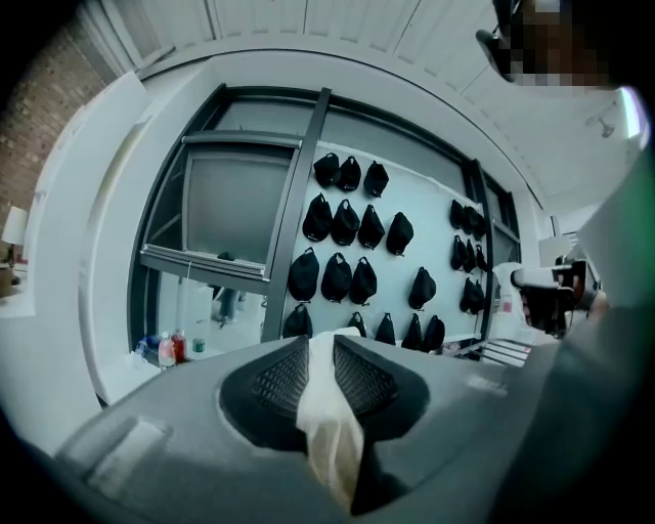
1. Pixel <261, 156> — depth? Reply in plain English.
The camera is separated from pixel <261, 156> by 85.4 cm.
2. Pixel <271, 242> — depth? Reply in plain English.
The camera is separated from pixel <271, 242> by 71.0 cm.
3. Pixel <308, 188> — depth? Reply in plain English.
The camera is separated from pixel <308, 188> by 85.4 cm.
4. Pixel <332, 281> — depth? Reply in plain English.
The camera is separated from pixel <332, 281> by 75.6 cm.
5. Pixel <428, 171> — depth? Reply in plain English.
The camera is separated from pixel <428, 171> by 114.3 cm.
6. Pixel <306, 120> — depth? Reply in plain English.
The camera is separated from pixel <306, 120> by 100.8 cm.
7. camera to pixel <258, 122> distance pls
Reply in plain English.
In this image, the depth of pixel <258, 122> is roughly 95.9 cm.
